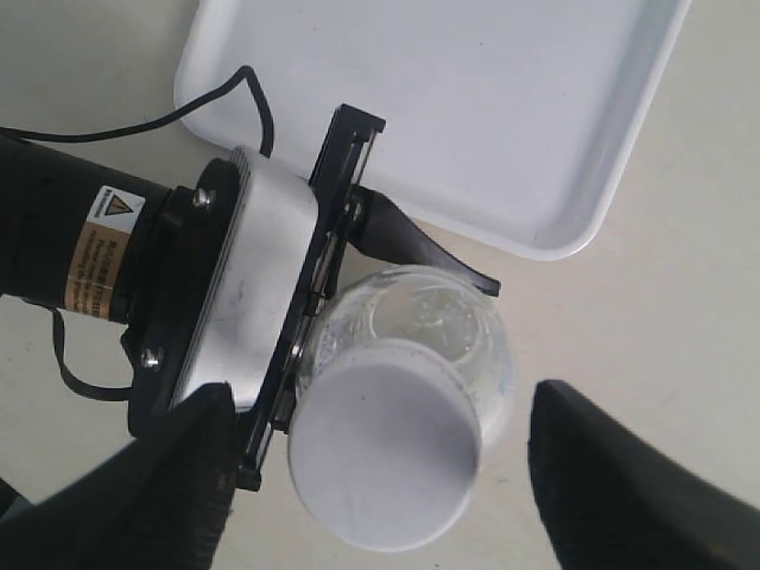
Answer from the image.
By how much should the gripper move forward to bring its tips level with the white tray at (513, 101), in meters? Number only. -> 0.246
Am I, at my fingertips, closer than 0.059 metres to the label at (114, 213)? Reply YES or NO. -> NO
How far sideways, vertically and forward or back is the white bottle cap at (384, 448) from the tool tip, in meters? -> left: 0.000, down: 0.002, back: 0.004
